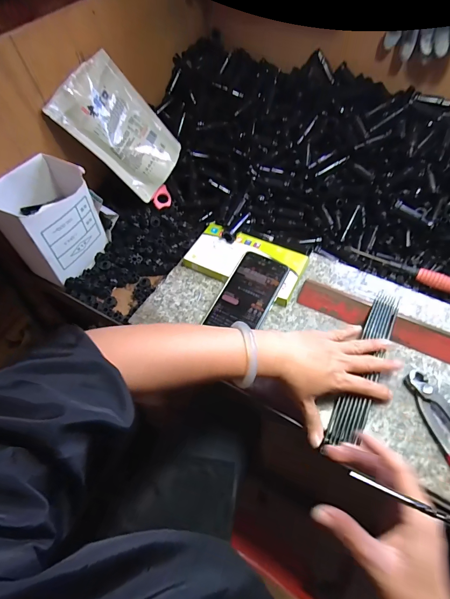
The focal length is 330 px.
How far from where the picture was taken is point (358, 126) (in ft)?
1.883

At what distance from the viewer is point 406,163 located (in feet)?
1.796

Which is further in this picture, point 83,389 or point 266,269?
point 266,269

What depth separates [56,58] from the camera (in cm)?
46.4

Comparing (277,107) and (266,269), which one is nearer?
(266,269)

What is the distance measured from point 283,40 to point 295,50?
0.034m

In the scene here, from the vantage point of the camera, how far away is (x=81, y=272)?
0.555 m

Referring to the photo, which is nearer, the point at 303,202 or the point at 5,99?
the point at 5,99

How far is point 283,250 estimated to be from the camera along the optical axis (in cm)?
53.5

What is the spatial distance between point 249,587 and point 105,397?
0.262 m

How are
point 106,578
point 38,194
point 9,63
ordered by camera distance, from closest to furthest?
1. point 106,578
2. point 9,63
3. point 38,194

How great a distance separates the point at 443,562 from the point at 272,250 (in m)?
0.407

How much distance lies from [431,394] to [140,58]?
0.693 meters

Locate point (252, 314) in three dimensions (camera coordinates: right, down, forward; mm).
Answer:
(39, 21, 459)

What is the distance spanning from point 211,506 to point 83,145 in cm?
58.8

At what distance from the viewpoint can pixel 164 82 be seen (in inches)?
26.45

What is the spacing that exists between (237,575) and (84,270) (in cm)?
47.4

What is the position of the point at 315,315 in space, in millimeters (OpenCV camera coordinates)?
(133, 24, 481)

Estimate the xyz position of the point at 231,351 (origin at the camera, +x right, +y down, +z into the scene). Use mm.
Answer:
(7, 52, 327)

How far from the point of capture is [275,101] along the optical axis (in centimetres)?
67.0

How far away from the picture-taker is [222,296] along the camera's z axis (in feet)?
1.578

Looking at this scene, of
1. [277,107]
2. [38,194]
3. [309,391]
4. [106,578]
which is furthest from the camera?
[277,107]

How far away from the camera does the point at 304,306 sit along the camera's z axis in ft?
1.614
